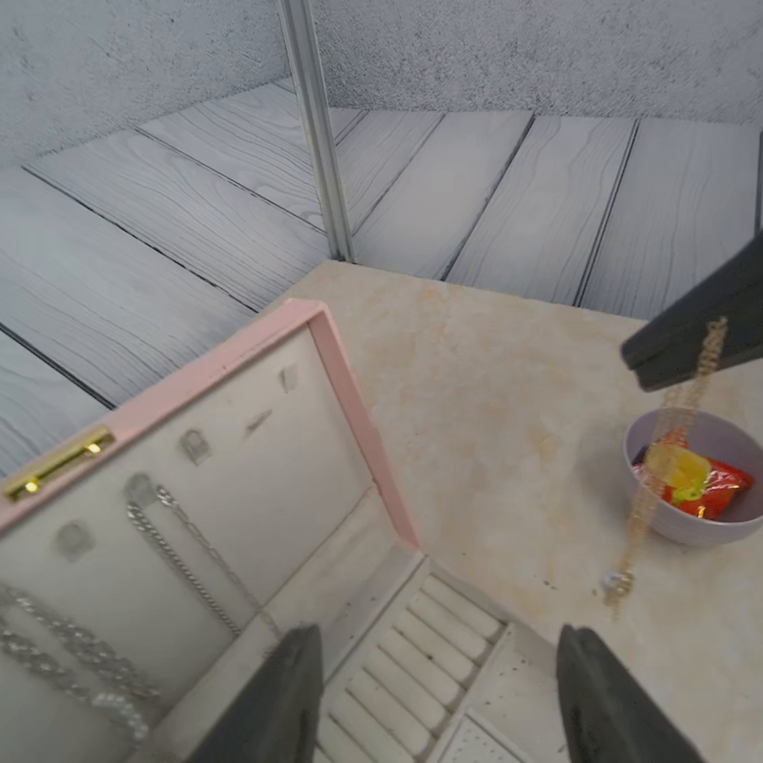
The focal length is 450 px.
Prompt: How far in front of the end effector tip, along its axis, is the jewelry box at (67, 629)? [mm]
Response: about 43 mm

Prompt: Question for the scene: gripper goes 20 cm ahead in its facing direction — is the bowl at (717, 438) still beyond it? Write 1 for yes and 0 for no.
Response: 1

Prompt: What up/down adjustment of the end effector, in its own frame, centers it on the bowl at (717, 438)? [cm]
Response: down 12.6 cm

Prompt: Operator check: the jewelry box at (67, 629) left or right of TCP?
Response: left

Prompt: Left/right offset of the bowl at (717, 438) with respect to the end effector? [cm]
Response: right 24.9 cm

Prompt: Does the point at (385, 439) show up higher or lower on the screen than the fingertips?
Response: higher

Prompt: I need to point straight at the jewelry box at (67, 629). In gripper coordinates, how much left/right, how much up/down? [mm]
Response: left 127 mm; down 57 mm

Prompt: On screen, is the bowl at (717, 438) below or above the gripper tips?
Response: above

